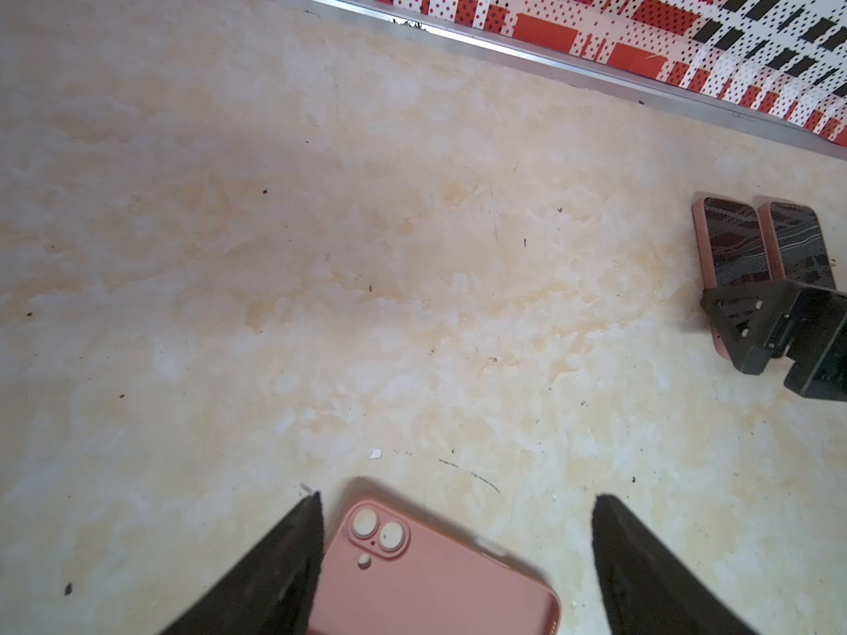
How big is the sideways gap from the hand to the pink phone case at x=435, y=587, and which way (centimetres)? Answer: Around 1.3 cm left.
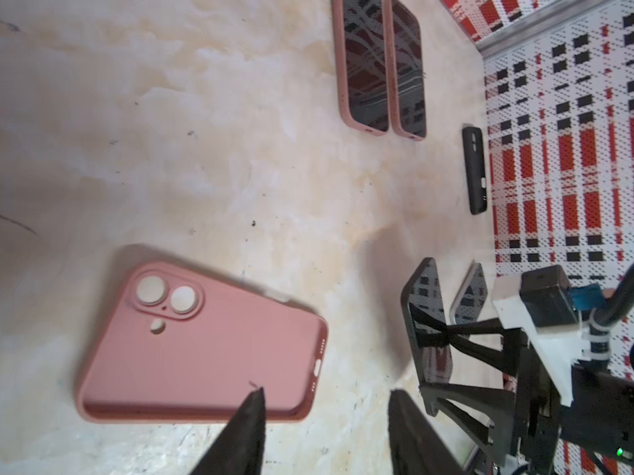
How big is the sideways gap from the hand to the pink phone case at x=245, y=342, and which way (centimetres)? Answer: Around 5.5 cm left.
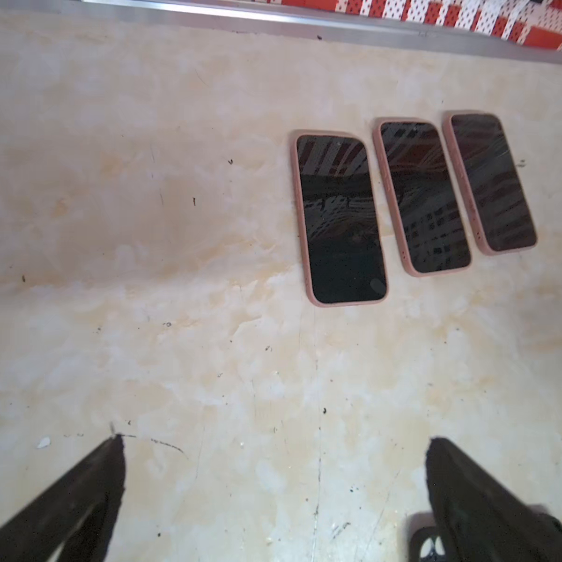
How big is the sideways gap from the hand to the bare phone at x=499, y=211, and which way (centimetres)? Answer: Around 23.6 cm right.
